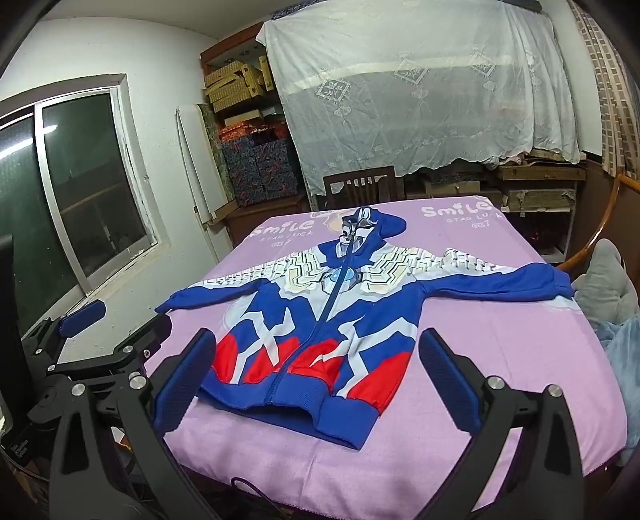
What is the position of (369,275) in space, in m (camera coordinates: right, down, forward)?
(0.105, 0.024, 0.489)

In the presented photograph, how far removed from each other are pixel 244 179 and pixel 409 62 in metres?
1.353

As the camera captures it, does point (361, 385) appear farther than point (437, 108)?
No

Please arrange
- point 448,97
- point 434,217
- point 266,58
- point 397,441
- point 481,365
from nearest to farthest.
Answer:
point 397,441 < point 481,365 < point 434,217 < point 448,97 < point 266,58

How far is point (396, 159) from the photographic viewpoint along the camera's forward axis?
3.925 feet

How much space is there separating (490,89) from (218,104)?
1.752m

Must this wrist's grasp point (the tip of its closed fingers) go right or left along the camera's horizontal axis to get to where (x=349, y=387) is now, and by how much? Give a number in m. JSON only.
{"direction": "right", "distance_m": 0.038}

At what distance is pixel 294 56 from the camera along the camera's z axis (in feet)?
3.342

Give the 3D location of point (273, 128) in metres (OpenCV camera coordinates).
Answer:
(-0.327, -0.993, 1.616)

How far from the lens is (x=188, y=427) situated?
0.255 meters

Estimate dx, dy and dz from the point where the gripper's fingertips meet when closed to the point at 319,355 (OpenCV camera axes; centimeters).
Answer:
(0.2, 8.3, 17.7)

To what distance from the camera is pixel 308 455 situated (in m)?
0.211

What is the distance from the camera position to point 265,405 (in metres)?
0.262

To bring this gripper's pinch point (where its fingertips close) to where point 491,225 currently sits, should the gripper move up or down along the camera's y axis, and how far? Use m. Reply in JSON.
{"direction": "up", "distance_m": 0.139}

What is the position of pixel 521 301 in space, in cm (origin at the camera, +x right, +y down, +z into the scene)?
(34.9, 6.5, 31.0)

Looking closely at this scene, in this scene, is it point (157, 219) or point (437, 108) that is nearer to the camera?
point (437, 108)

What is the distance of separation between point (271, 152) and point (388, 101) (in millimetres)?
839

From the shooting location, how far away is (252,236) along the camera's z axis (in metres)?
0.869

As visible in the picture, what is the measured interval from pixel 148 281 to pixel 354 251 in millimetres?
1163

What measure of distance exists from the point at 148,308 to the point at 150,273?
0.198 metres

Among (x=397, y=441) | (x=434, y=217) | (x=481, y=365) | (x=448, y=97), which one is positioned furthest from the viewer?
(x=448, y=97)

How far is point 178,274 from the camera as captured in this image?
134.1 centimetres

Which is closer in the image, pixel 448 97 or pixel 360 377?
pixel 360 377

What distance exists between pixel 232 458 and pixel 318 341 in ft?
0.705

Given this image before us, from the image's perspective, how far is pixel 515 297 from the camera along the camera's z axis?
12.44 inches

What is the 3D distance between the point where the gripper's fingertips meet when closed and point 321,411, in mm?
181

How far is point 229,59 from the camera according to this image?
1.279 meters
